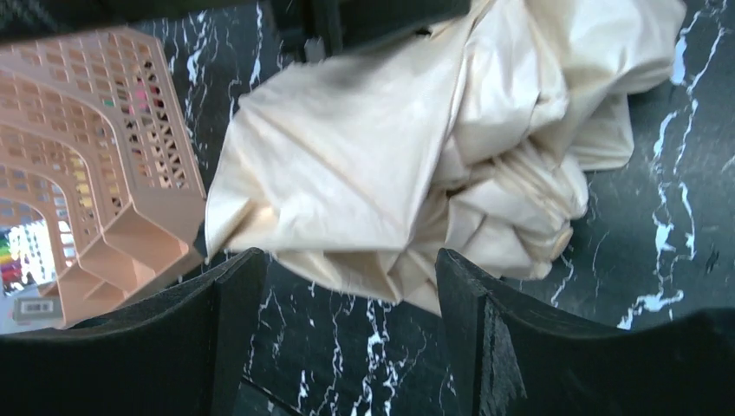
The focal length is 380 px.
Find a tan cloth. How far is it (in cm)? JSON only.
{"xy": [412, 147], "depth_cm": 15.9}
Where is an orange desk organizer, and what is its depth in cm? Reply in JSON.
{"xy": [98, 162], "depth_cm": 46.2}
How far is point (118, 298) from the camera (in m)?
0.523
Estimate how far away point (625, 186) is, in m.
0.229
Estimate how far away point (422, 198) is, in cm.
15.3
